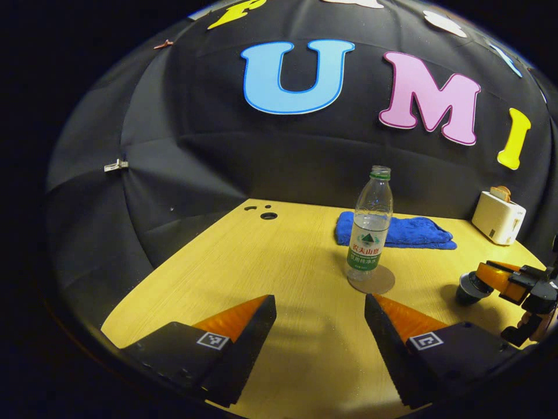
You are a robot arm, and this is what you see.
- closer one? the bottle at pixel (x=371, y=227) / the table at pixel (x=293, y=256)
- the bottle
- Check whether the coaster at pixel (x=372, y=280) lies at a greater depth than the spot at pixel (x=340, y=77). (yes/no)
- no
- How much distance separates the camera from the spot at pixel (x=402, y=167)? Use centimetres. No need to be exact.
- 46 centimetres
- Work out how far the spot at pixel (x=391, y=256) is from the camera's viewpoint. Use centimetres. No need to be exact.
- 36 centimetres
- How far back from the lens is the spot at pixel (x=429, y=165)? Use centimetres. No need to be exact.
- 42 centimetres
